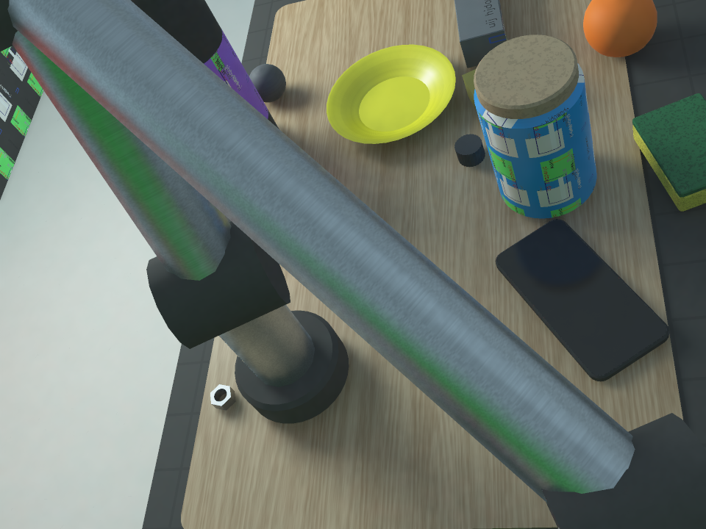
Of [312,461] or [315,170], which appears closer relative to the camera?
[315,170]

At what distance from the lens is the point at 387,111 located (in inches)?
33.84

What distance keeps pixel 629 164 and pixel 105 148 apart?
460 mm

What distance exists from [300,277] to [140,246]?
1.562 metres

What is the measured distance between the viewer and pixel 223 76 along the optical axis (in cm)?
78.3

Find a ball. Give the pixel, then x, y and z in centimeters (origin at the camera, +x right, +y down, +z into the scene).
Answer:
(268,81), at (-9.3, -20.3, 90.1)

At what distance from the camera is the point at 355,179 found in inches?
32.52

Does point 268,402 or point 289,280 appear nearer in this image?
point 268,402

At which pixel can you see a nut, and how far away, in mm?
(219,393), 729 mm

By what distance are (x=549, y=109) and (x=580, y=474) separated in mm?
314

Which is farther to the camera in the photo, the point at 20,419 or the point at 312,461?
the point at 20,419

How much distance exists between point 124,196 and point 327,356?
0.231m

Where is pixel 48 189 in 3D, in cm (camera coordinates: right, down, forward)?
(-80.7, -19.8, 214.9)

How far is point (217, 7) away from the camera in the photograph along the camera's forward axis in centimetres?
236.5

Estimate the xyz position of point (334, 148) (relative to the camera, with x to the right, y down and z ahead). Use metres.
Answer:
(-0.020, -0.123, 0.860)

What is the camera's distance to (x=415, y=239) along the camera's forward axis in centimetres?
76.0

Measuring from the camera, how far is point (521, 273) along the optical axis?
693mm

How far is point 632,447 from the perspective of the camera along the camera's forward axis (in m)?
0.405

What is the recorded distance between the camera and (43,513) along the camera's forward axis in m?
1.591
